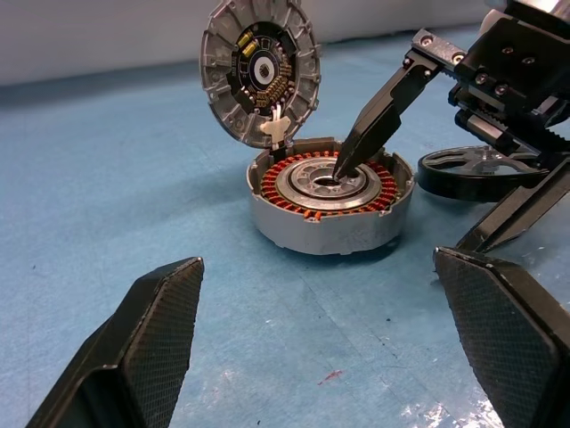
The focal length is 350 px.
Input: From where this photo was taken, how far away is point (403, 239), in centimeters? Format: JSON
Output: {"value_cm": 19.6}
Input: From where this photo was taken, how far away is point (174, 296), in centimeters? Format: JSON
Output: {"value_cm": 8.1}
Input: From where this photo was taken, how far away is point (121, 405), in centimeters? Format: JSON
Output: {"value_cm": 6.1}
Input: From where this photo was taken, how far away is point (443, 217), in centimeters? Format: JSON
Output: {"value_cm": 21.1}
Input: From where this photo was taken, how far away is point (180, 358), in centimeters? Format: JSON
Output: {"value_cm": 8.4}
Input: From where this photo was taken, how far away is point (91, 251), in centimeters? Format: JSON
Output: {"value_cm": 19.2}
